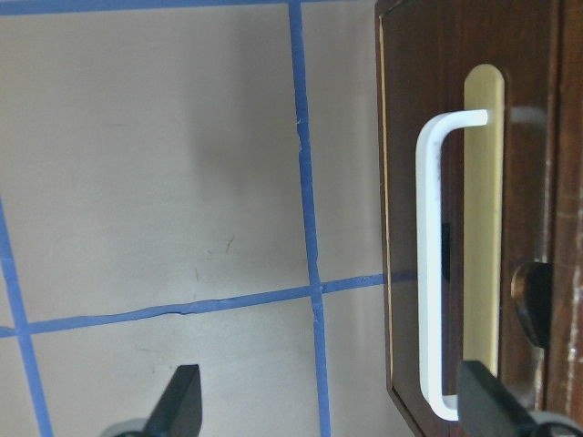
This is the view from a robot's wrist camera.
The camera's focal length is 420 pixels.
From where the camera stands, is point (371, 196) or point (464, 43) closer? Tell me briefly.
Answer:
Comparing how far point (371, 196) and point (464, 43) are from the camera, the nearer is point (464, 43).
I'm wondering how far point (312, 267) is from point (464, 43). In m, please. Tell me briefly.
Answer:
The distance of point (464, 43) from point (312, 267) is about 0.216 metres.
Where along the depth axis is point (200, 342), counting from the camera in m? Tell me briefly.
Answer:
The z-distance from the camera to point (200, 342) is 0.367 metres.
